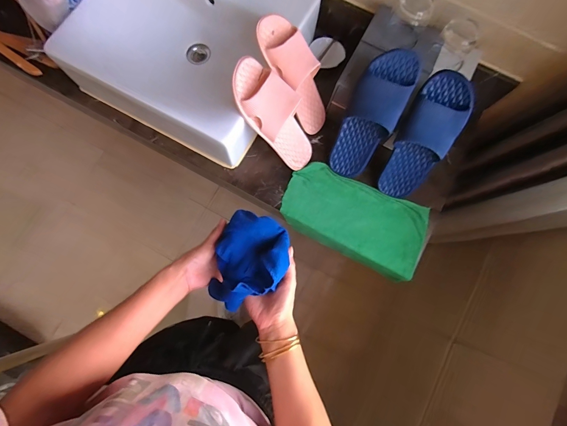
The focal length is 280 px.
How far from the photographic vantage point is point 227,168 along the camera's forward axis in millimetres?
682

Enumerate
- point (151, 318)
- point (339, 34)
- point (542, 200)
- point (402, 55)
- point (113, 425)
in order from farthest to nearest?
point (339, 34) → point (542, 200) → point (402, 55) → point (151, 318) → point (113, 425)

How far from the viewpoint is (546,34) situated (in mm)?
603

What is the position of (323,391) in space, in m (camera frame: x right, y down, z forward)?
(0.169, 0.774, 1.188)

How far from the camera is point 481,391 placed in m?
0.607

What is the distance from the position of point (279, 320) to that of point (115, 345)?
8.20 inches

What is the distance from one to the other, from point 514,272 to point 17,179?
83.95 inches

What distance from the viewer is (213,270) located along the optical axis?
441mm

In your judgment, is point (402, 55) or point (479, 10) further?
point (479, 10)

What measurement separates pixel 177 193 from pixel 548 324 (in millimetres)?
1401

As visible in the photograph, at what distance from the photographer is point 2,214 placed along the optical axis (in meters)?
1.412

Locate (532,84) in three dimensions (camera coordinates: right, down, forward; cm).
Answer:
(56.6, -29.3, 66.2)

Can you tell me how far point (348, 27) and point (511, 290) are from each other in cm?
76.6

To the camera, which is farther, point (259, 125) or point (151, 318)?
point (259, 125)

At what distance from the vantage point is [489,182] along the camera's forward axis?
28.56 inches

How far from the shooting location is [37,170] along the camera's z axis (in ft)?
4.666

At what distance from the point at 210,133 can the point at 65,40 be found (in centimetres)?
40.0

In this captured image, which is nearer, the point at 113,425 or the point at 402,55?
the point at 113,425

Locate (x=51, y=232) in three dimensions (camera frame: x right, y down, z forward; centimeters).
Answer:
(-112.8, 9.4, 128.3)

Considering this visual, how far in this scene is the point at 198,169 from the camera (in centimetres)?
69.8

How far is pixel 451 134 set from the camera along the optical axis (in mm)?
556

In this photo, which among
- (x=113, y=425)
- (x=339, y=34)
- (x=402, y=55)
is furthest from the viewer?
(x=339, y=34)

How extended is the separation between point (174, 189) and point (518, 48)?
53.08 inches
